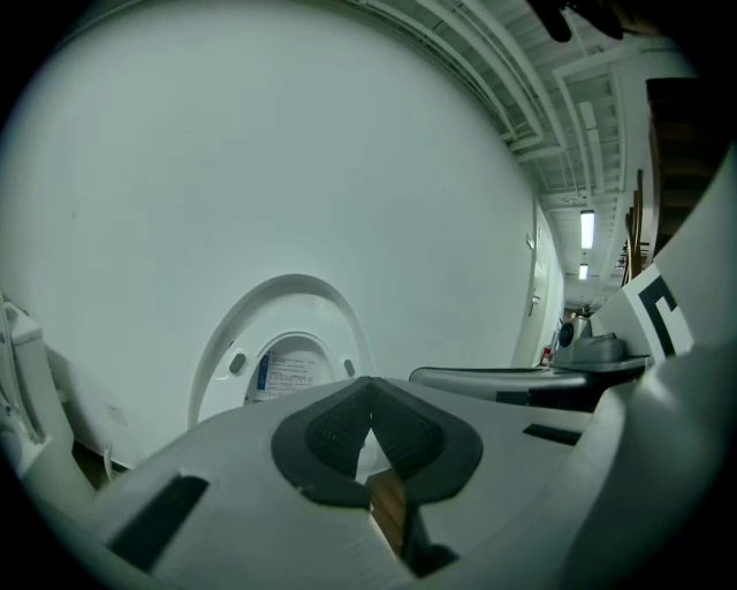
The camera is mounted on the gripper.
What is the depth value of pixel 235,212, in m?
About 0.325 m
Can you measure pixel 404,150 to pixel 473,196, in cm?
About 46.3 cm
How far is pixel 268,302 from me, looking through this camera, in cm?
About 35.3 cm
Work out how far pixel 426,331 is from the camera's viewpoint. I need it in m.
About 0.654 m
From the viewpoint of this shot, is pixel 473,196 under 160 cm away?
Yes
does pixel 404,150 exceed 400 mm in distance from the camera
Yes
